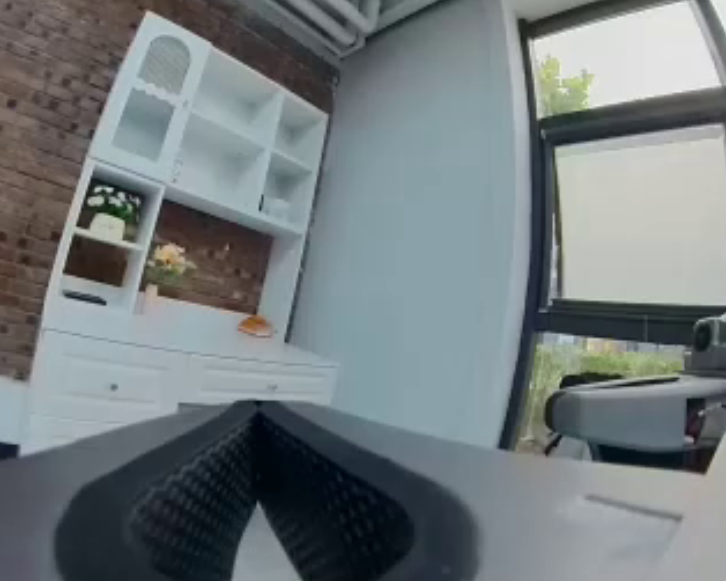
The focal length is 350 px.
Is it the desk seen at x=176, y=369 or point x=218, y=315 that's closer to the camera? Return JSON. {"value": "desk seen at x=176, y=369"}
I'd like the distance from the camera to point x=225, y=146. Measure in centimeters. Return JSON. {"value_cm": 141.7}
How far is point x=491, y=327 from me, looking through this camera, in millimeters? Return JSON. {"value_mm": 1373}
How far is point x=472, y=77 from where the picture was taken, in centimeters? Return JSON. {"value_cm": 155.4}
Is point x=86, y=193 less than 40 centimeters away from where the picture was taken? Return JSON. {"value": false}
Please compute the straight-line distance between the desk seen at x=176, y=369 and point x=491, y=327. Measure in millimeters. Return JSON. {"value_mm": 1108}
